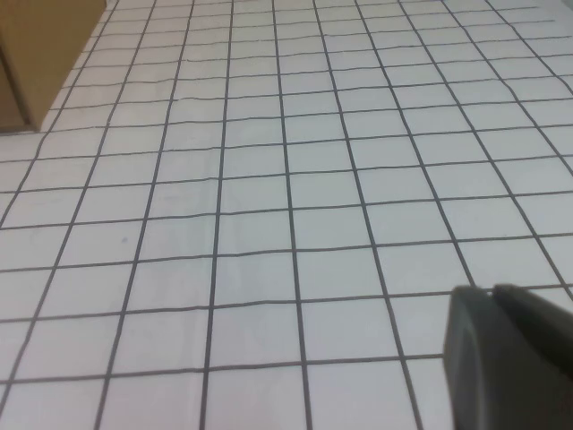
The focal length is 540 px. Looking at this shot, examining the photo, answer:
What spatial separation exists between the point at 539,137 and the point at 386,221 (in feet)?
0.48

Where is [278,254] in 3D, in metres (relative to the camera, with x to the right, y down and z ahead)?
(0.000, 0.020, 0.318)

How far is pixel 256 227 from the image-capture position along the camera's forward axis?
336 millimetres

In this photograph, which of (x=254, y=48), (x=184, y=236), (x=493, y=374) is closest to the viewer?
(x=493, y=374)

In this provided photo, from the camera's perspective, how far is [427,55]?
500 millimetres

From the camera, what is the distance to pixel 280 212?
1.134 feet

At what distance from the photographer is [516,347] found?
0.07m

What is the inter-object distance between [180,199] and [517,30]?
0.38m

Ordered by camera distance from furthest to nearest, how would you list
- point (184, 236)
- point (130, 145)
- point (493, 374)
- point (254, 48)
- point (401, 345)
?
point (254, 48)
point (130, 145)
point (184, 236)
point (401, 345)
point (493, 374)

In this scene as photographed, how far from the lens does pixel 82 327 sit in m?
0.29

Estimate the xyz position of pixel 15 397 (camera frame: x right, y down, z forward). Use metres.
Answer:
(-0.124, 0.083, 0.257)

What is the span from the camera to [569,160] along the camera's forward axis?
0.37 meters

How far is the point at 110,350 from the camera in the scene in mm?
274

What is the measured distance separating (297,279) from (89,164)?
7.57 inches

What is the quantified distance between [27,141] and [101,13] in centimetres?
25.6

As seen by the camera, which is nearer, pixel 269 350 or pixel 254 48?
pixel 269 350

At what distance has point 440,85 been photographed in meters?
0.46

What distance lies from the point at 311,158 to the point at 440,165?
0.293ft

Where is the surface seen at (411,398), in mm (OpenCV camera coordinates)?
(60, 80, 246)

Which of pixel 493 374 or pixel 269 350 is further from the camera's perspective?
pixel 269 350

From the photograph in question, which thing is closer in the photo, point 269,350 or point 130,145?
point 269,350

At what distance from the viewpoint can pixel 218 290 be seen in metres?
0.30

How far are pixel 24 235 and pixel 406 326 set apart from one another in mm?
239
